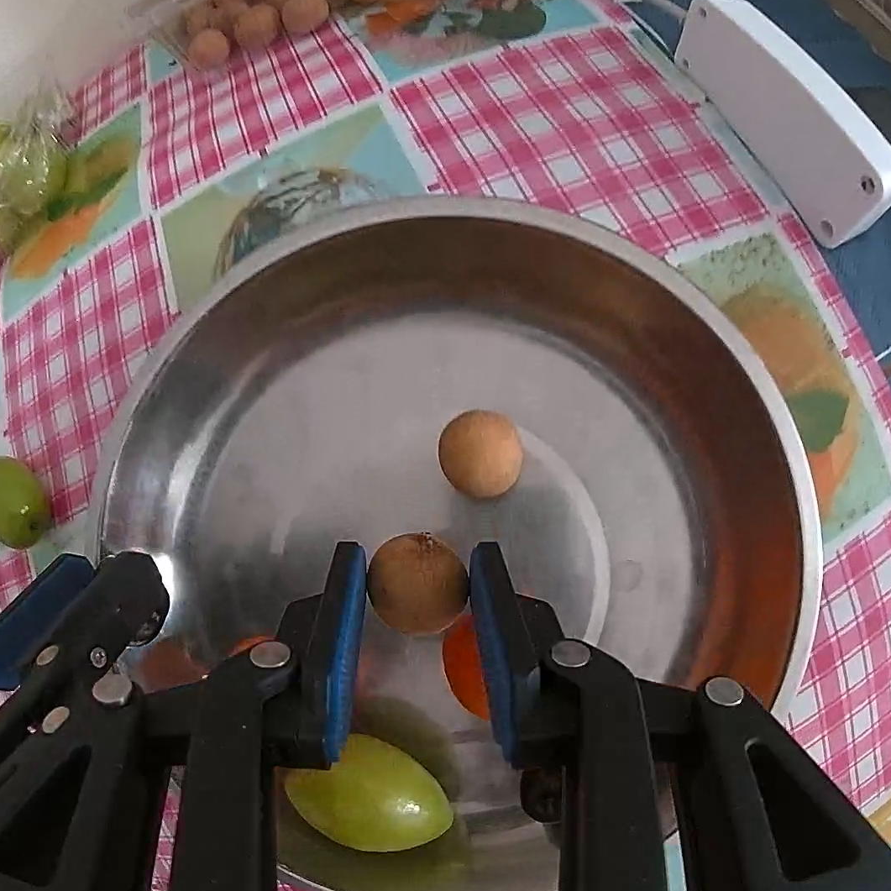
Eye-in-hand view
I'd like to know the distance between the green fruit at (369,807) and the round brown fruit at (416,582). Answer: 7.8cm
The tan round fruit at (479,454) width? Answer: 2.5cm
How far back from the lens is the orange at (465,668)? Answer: 12.9cm
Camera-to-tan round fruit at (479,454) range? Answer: 14.6cm
